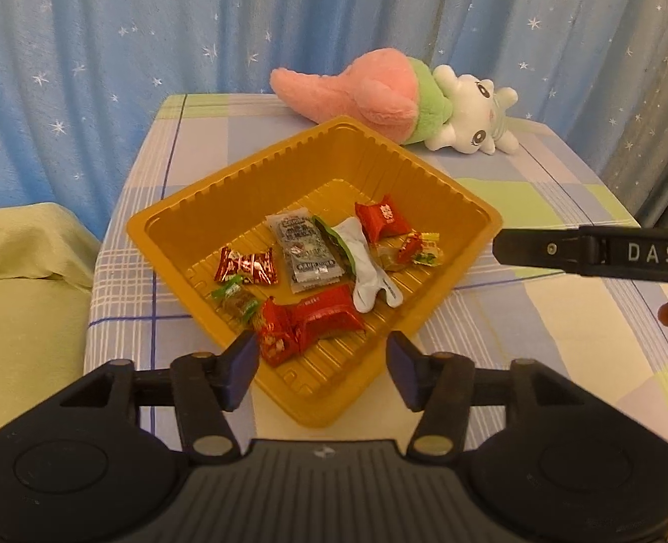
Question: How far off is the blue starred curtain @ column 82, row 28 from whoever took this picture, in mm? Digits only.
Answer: 443

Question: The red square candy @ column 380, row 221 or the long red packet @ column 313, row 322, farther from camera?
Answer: red square candy

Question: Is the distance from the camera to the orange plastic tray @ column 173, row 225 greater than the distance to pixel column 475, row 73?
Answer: No.

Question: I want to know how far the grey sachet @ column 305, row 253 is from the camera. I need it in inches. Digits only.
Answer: 12.8

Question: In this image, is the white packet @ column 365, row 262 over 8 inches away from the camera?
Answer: Yes.

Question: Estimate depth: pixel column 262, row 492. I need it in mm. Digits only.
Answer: 51

